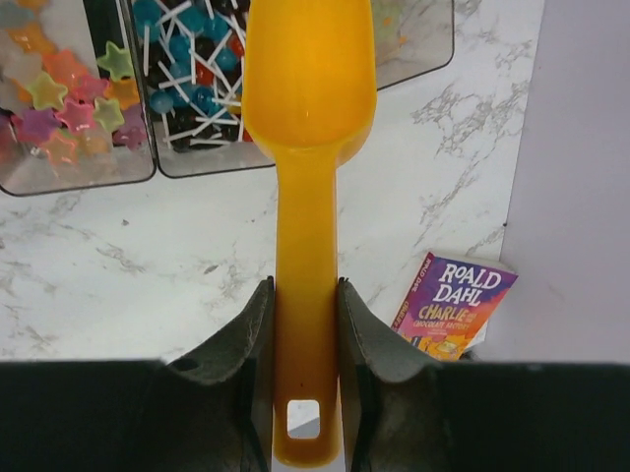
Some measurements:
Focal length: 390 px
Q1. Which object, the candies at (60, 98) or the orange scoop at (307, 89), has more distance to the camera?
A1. the candies

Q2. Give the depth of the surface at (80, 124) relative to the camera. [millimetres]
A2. 236mm

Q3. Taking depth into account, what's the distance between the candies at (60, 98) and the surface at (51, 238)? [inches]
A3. 4.1in

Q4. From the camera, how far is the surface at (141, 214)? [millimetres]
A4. 291mm

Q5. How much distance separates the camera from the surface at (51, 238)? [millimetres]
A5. 275mm

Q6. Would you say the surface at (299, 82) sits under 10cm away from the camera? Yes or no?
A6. no

